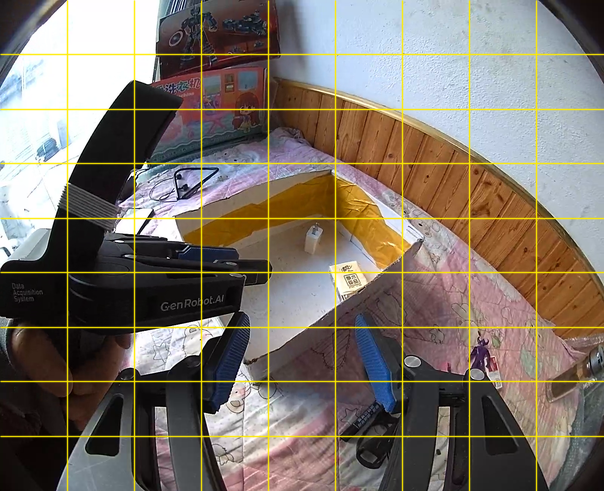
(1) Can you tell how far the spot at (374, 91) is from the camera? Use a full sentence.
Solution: From where the picture was taken, the spot at (374, 91) is about 49.0 cm away.
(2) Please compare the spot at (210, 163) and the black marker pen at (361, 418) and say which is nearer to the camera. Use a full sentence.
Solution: From the camera's viewpoint, the closer of the spot at (210, 163) and the black marker pen at (361, 418) is the black marker pen at (361, 418).
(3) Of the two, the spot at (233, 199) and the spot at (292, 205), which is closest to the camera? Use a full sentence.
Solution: Comparing the spot at (233, 199) and the spot at (292, 205), the smaller distance from the camera belongs to the spot at (233, 199).
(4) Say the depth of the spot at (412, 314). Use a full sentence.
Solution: Seen from the camera, the spot at (412, 314) lies at a depth of 35.1 cm.
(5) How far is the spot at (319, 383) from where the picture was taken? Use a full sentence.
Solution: The distance from the camera to the spot at (319, 383) is 26.7 cm.
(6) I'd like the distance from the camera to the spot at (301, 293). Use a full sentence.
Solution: The spot at (301, 293) has a depth from the camera of 35.4 cm.
